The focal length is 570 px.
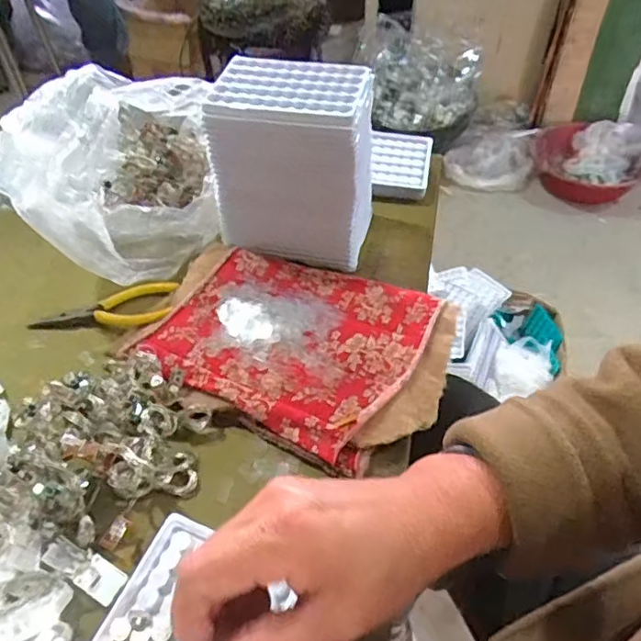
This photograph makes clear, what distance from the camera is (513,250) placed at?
1.517 meters

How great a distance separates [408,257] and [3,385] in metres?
0.358

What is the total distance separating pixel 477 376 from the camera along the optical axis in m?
0.950

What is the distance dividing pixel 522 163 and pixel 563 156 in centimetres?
15.4

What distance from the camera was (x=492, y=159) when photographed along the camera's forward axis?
5.812 feet

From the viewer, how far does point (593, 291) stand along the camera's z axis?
144.8 centimetres

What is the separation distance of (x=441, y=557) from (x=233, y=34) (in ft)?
5.500

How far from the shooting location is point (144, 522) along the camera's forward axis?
370 millimetres

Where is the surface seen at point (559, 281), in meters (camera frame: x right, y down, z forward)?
(0.614, -0.100, 1.463)

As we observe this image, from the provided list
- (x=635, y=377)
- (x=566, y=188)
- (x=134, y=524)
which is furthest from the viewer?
(x=566, y=188)

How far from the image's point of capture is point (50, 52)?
222.7 centimetres

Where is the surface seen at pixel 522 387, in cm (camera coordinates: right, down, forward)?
(33.5, 11.0, 94.4)

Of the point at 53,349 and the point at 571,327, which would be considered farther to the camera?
the point at 571,327

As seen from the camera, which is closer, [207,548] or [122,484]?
[207,548]

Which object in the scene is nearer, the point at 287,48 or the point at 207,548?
the point at 207,548

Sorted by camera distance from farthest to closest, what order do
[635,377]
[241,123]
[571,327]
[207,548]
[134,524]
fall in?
[571,327]
[241,123]
[134,524]
[635,377]
[207,548]

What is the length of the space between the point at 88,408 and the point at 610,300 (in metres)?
1.373

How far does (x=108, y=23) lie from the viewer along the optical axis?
2062 millimetres

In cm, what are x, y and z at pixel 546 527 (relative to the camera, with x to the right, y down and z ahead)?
(10.7, 9.8, 27.0)

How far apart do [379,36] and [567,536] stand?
75.85 inches

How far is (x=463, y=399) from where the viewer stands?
0.534 metres

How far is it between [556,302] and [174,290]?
47.01 inches

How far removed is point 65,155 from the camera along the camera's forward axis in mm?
434
